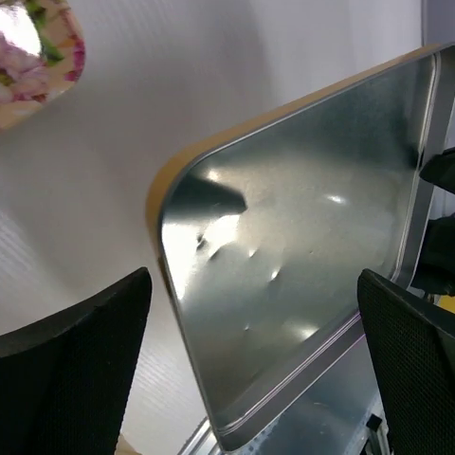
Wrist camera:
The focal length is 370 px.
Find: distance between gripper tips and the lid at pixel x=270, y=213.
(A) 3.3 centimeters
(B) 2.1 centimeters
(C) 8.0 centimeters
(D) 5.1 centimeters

(A) 3.3 centimeters

